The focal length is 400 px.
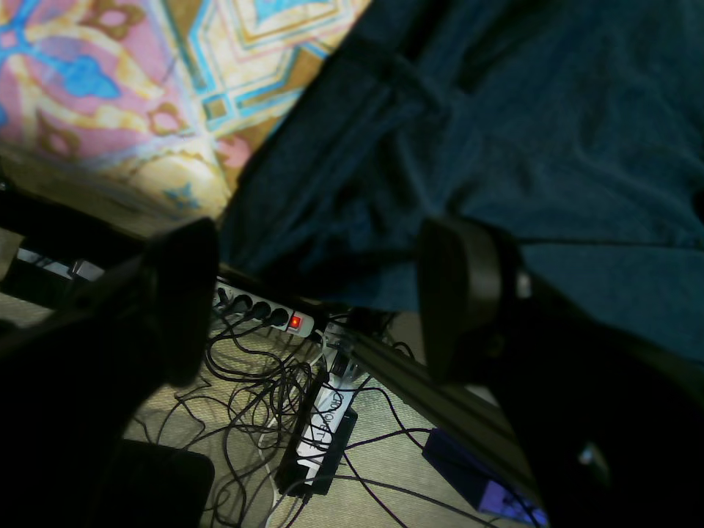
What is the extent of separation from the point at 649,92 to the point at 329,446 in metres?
0.90

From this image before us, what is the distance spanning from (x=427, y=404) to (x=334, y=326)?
13.14 inches

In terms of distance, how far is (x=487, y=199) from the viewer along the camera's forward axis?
0.583 feet

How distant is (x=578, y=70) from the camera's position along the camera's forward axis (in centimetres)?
19.3

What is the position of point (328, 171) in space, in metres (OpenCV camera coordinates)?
(-0.009, -0.033, 0.144)

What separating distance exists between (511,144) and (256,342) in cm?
79.1

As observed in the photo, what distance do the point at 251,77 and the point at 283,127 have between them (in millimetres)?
21

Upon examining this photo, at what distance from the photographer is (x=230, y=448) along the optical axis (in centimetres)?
87.5

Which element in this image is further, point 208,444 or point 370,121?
point 208,444

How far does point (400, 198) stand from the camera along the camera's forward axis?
0.501 feet

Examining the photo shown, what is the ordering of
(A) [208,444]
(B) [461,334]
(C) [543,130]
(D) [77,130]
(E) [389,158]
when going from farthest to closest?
(A) [208,444]
(C) [543,130]
(E) [389,158]
(D) [77,130]
(B) [461,334]

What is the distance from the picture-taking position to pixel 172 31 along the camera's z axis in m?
0.13

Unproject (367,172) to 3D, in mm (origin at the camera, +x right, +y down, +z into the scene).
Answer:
(5, -34, 149)

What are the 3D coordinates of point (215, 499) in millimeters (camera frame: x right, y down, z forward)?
(-304, 522, 856)

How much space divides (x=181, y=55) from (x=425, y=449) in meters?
0.57

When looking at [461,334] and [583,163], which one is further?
[583,163]

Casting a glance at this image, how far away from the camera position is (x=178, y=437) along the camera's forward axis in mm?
840

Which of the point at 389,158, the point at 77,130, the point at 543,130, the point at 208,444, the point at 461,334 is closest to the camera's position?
the point at 461,334

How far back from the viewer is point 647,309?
0.22m

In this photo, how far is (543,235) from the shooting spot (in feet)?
0.64

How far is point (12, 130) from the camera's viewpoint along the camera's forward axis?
11.7 cm

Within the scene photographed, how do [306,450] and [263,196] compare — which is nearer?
[263,196]
